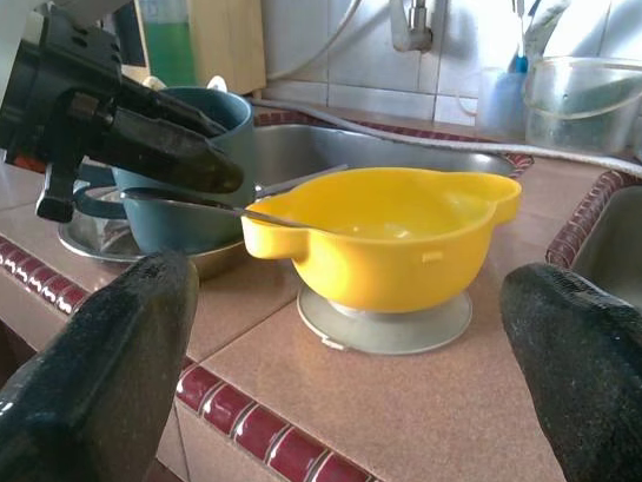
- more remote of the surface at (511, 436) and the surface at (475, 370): The surface at (475, 370).
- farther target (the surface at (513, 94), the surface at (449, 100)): The surface at (449, 100).
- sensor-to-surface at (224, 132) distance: 0.250 m.
